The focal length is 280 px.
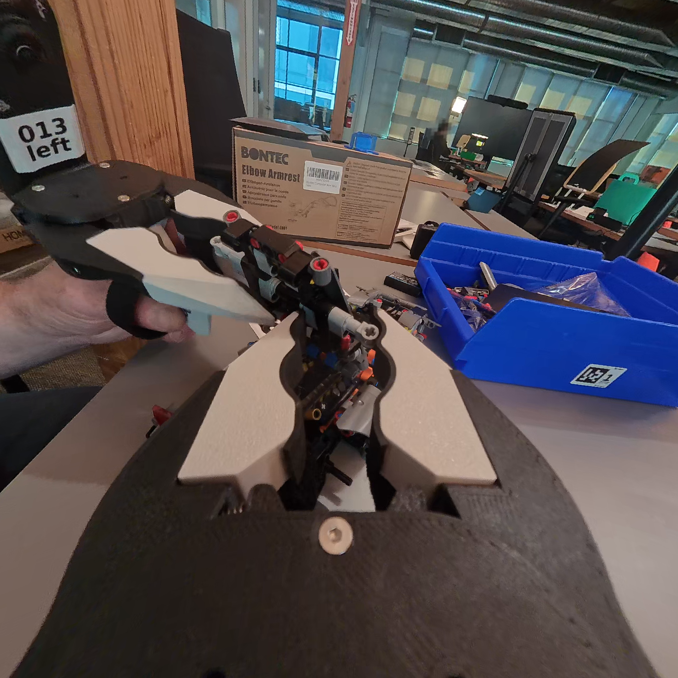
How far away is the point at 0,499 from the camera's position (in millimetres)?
152

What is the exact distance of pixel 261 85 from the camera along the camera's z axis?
14.469ft

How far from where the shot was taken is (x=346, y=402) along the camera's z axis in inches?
6.90

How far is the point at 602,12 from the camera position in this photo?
3.981 meters

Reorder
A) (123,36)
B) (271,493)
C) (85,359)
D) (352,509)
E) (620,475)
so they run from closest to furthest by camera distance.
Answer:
(271,493) < (352,509) < (620,475) < (123,36) < (85,359)

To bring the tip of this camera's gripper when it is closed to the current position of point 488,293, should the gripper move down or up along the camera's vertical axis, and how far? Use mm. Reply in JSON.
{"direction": "up", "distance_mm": 51}

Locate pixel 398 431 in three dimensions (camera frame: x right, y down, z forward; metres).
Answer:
(0.015, 0.024, 0.073)

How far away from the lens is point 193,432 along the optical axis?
0.236ft

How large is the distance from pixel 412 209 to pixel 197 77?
717 mm

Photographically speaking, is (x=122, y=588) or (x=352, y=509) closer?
(x=122, y=588)

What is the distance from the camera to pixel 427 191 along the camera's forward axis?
131.1 cm

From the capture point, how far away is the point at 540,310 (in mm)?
230

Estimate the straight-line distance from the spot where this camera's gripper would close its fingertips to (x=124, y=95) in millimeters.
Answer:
425

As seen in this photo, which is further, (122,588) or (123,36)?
(123,36)

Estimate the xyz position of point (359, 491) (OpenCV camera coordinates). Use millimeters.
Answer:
(13, 101, 188)

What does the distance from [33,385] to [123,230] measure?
4.118 ft

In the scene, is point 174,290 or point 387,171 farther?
point 387,171

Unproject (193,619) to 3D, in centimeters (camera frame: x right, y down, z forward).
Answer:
(-2.1, 4.0, 4.0)

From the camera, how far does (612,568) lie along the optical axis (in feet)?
0.582

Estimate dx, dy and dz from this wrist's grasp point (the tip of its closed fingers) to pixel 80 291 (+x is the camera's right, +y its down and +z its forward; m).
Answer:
(-0.155, -0.014, 0.018)

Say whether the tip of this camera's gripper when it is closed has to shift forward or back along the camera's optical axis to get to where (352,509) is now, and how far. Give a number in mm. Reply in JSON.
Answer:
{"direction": "forward", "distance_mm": 26}

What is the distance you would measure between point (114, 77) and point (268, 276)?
1.321 ft

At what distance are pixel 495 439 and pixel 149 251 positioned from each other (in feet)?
0.559

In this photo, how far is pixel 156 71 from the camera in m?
0.382

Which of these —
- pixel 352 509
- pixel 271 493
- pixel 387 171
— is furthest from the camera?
pixel 387 171

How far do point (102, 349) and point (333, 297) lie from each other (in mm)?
641

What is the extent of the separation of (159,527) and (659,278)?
1.805 feet
